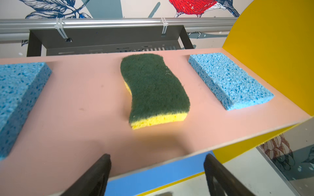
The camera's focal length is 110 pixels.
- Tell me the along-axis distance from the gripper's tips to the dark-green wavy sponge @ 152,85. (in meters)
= 0.061
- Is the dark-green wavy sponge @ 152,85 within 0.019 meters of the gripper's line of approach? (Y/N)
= N
